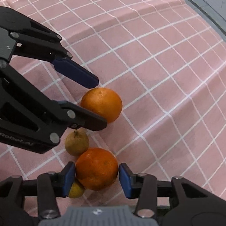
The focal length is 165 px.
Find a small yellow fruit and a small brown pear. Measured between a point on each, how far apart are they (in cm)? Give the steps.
Small yellow fruit: at (76, 191), depth ≈ 15.6 cm
Small brown pear: at (77, 144), depth ≈ 16.9 cm
Gap across the image ≈ 4.7 cm
Depth gap = 16.9 - 15.6 = 1.3 cm
Total distance = sqrt(gap across the image^2 + depth gap^2) = sqrt(4.7^2 + 1.3^2) = 4.9 cm
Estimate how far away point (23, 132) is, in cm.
8.6
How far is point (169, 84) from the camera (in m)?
0.208
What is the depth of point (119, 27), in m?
0.224
